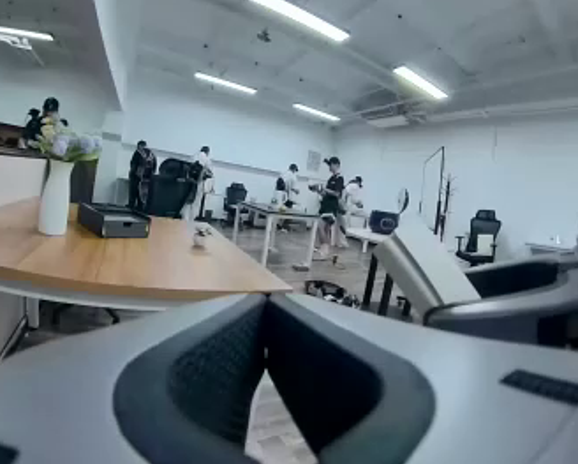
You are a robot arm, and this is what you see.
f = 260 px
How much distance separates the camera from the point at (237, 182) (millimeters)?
Around 5748 mm.

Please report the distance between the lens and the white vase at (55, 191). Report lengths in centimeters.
Somewhere near 64.6 cm.

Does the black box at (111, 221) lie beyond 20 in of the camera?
yes

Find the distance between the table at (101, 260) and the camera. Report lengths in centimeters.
It's 63.5 cm away.

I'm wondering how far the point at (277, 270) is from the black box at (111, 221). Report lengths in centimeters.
That's roughly 273.1 cm.

